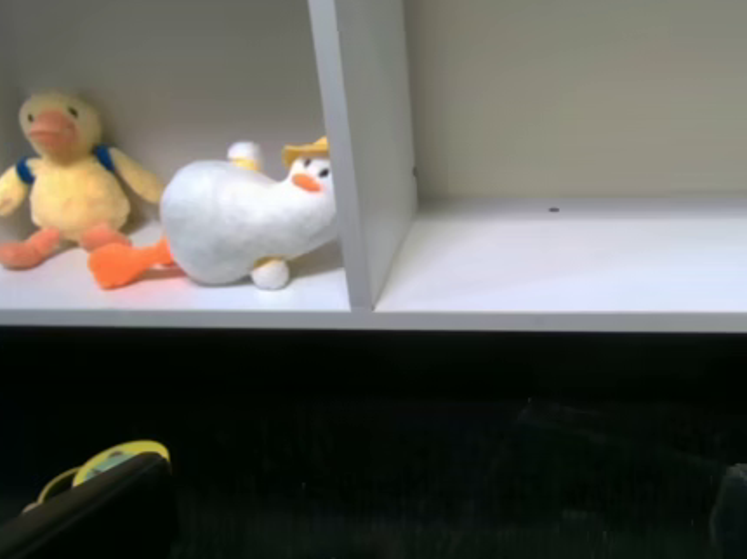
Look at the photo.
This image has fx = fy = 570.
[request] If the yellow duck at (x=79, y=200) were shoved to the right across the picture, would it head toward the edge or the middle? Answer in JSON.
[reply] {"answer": "the middle"}
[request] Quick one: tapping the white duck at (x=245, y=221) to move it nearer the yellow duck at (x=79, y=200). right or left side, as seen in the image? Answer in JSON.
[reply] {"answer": "right"}
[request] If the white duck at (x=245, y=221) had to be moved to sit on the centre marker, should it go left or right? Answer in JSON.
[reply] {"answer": "right"}
